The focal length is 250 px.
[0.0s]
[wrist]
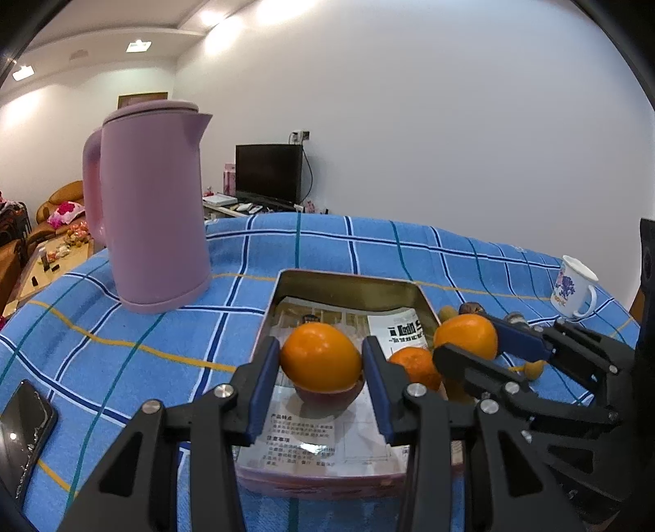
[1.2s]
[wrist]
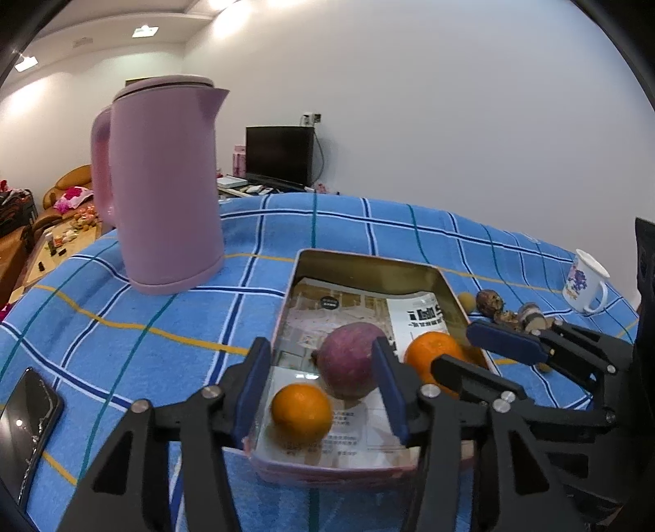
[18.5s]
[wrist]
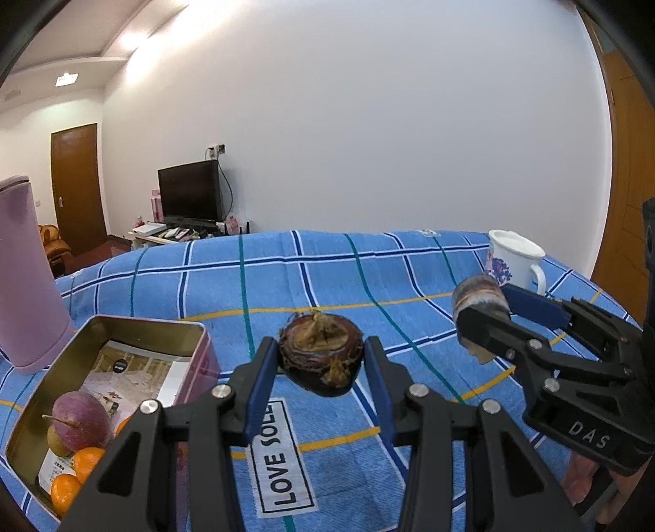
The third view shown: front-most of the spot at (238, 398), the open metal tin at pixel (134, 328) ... The spot at (238, 398).
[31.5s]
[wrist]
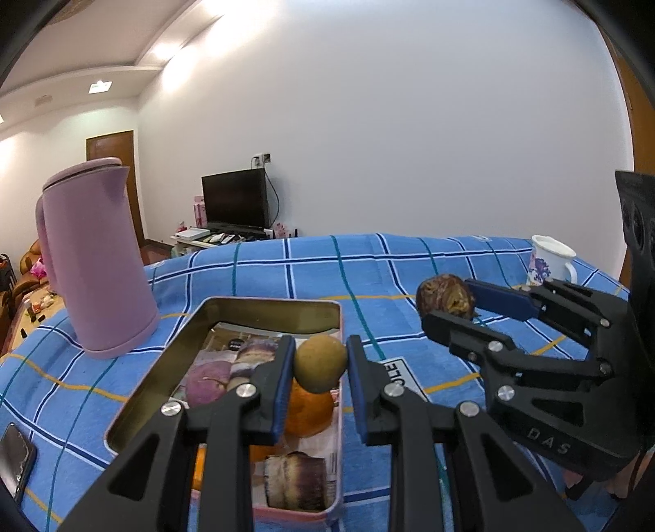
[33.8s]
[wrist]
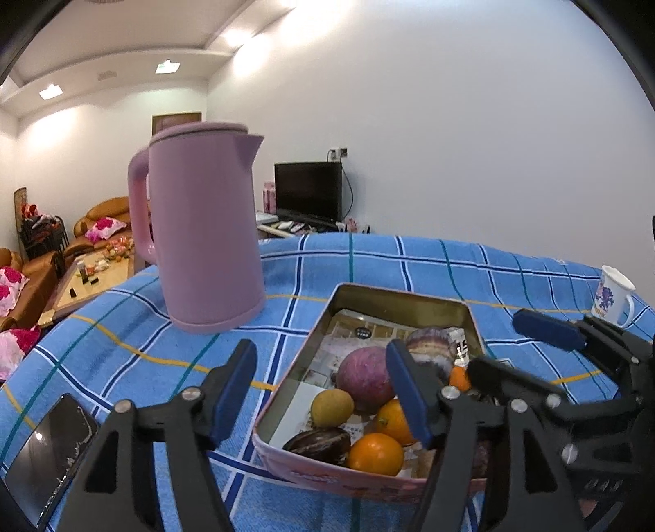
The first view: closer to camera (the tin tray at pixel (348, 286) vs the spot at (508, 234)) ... The tin tray at pixel (348, 286).
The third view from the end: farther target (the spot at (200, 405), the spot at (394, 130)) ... The spot at (394, 130).
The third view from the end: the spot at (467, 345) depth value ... 0.129m.
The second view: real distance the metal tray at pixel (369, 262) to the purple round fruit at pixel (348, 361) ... 0.135m.
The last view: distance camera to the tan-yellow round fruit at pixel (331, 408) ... 0.137m.
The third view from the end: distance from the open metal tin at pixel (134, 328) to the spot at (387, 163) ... 1.253m.
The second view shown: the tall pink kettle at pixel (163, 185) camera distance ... 0.190m.
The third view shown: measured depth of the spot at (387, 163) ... 1.139m.
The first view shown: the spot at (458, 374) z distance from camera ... 0.106m.
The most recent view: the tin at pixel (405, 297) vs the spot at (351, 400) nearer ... The spot at (351, 400).
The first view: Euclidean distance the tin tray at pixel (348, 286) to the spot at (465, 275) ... 0.231m.
